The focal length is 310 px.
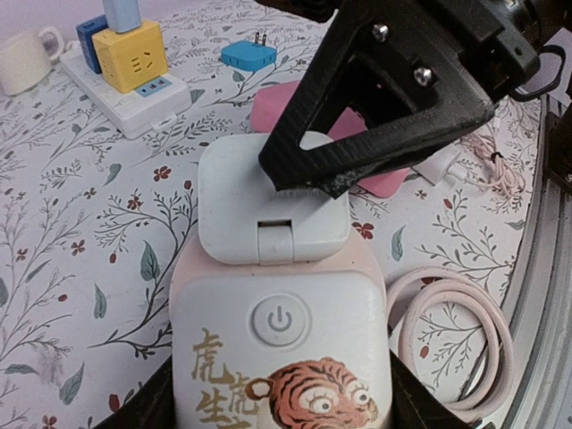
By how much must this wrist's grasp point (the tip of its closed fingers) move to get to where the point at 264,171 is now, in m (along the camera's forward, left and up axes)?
(0.007, 0.006, 0.065)

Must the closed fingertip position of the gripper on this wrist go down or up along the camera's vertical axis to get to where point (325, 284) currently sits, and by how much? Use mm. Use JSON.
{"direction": "up", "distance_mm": 33}

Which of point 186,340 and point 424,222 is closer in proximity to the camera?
point 186,340

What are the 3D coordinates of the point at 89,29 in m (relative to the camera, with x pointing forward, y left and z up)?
(0.262, 0.225, 0.211)

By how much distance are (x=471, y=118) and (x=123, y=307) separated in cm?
20.8

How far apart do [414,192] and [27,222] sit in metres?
0.34

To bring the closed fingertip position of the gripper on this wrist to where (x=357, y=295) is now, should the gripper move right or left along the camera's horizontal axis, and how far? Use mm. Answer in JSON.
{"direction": "right", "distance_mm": 18}

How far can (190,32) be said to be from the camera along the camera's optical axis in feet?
1.45

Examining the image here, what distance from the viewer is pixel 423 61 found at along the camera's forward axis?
0.08 meters

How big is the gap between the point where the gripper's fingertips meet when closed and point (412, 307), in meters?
0.10

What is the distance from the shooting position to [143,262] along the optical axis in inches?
7.61

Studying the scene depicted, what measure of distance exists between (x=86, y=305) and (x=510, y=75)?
256 millimetres

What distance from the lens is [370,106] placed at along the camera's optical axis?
14.8 cm

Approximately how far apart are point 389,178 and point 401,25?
0.14 metres

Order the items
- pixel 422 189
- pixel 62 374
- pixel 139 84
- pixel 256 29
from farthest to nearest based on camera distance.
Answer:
pixel 256 29, pixel 139 84, pixel 422 189, pixel 62 374

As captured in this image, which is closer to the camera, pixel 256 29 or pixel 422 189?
pixel 422 189

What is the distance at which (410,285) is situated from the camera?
18.8 centimetres

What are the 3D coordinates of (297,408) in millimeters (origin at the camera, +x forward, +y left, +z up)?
(61, -3, -46)

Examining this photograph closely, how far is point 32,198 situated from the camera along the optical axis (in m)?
0.22

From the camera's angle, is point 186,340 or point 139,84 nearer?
point 186,340

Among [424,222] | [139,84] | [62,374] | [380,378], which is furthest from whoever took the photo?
[139,84]

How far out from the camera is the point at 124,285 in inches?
7.16

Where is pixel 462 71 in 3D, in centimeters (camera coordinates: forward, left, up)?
(7.6, -5.5, 4.3)

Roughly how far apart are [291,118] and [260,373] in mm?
76

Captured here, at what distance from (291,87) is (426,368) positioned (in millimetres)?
236

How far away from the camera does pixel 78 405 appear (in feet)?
0.43

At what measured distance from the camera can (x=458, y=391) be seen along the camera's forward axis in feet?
0.47
